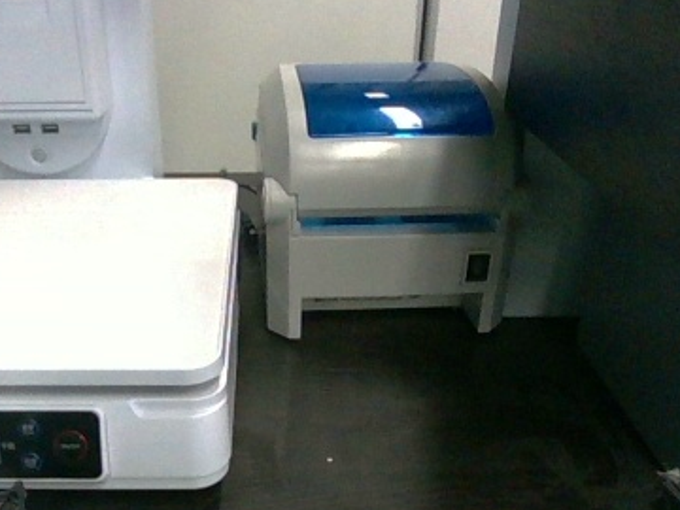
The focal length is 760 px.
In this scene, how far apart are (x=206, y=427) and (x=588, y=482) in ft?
0.705

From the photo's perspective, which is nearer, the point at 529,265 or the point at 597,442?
the point at 597,442

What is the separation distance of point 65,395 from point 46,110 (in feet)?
1.102

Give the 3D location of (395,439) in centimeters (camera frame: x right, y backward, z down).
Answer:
(3.3, -45.9, 11.2)

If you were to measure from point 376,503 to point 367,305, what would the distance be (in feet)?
0.689

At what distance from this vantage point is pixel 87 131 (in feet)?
2.126

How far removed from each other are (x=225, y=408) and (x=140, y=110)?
365mm

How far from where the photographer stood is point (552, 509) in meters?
0.409

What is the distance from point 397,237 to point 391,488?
0.181 m

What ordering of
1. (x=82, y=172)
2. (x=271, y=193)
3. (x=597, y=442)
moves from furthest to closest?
(x=82, y=172) → (x=271, y=193) → (x=597, y=442)

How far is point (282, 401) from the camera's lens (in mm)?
489

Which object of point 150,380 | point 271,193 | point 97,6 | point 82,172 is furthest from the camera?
point 82,172

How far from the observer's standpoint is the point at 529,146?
0.531 metres

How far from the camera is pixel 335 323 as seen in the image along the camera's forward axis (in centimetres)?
58.4

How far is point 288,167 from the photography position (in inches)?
19.98

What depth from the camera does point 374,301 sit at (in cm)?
59.0

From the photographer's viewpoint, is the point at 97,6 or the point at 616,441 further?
the point at 97,6

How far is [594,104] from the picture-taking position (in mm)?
396

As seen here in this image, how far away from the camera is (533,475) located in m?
0.434

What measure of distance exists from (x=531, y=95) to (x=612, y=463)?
22.5 cm

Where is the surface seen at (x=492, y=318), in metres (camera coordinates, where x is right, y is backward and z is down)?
(0.110, -0.572, 0.048)

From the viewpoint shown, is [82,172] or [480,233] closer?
[480,233]

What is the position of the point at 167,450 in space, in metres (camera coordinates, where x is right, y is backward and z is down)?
(-0.086, -0.368, 0.098)
